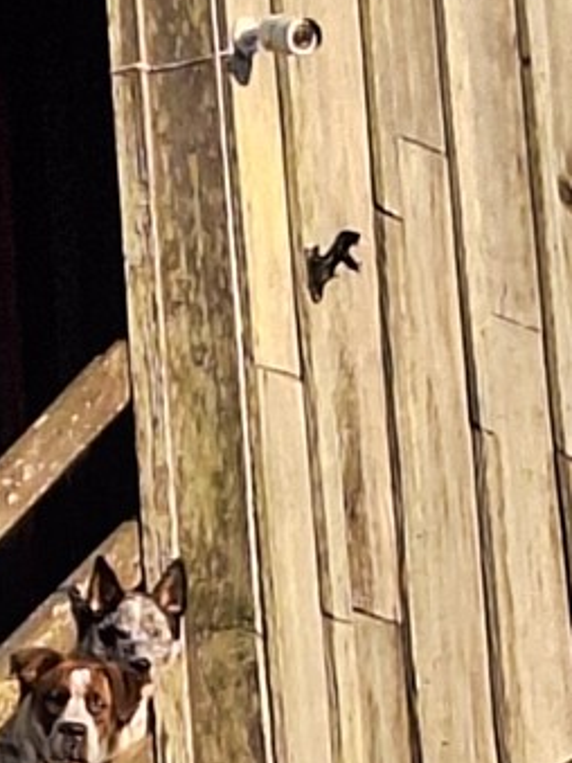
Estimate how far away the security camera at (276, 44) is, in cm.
1101.6
